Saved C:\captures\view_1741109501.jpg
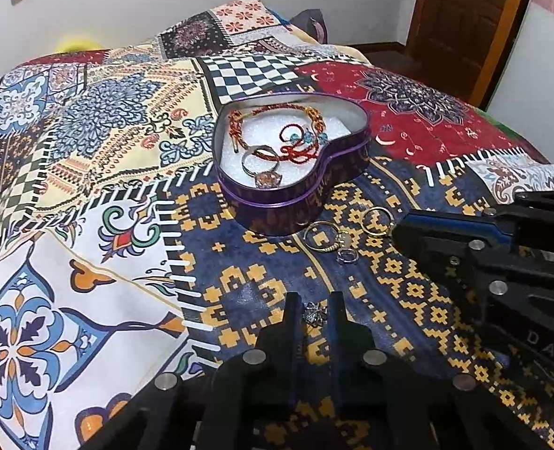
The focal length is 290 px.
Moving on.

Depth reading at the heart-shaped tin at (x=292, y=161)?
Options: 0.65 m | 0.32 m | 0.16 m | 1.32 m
0.16 m
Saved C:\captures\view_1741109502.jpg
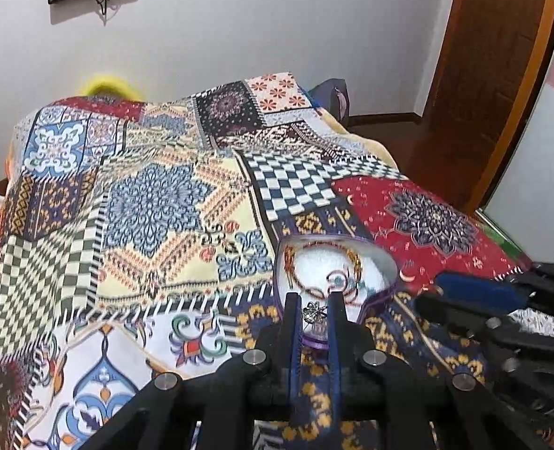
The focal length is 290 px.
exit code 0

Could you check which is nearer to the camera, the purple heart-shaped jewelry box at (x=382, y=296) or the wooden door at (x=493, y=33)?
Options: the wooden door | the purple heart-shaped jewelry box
the purple heart-shaped jewelry box
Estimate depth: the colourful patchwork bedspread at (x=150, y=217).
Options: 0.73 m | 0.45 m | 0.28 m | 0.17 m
0.28 m
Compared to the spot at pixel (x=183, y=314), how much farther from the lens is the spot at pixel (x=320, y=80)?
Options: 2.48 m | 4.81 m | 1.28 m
1.28 m
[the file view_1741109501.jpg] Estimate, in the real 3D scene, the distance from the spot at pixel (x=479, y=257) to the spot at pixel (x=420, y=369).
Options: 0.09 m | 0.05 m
0.05 m
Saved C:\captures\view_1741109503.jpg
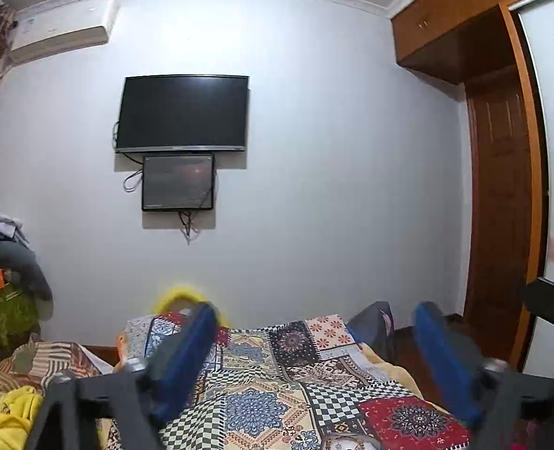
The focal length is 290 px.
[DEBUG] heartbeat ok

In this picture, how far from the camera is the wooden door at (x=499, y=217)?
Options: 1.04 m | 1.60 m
1.60 m
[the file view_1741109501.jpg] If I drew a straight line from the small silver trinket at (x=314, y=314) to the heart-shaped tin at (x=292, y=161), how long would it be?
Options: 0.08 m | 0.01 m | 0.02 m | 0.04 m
0.08 m
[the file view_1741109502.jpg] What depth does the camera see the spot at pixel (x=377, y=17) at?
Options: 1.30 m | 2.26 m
1.30 m
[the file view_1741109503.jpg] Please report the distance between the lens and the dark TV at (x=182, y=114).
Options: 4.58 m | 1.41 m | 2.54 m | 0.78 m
1.41 m
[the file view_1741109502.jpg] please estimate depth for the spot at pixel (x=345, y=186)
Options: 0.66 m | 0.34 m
0.34 m
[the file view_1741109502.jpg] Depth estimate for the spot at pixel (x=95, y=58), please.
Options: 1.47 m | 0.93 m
0.93 m
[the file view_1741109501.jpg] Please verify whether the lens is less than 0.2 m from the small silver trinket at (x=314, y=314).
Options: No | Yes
Yes
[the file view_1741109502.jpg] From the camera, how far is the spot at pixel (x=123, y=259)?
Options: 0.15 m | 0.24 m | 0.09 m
0.24 m
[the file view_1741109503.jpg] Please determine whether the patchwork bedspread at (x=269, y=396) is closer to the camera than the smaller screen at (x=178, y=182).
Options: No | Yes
Yes
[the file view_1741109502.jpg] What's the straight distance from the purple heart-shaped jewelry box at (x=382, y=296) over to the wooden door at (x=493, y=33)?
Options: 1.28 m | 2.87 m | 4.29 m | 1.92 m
1.92 m
